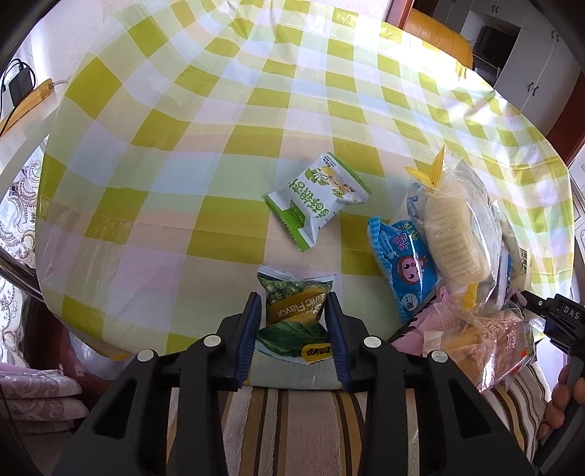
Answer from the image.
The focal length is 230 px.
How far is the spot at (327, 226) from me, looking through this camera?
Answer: 0.177 m
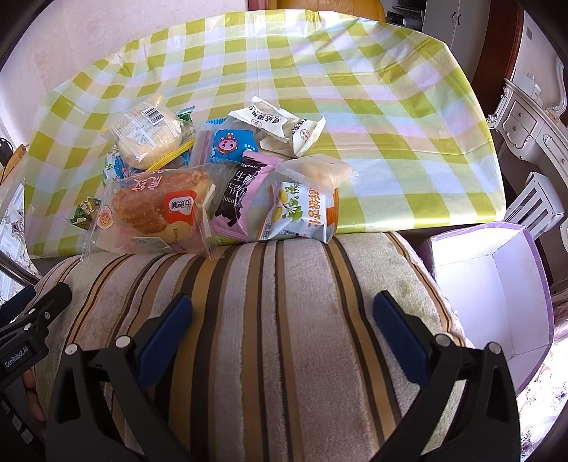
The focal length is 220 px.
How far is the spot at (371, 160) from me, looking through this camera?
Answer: 0.232 m
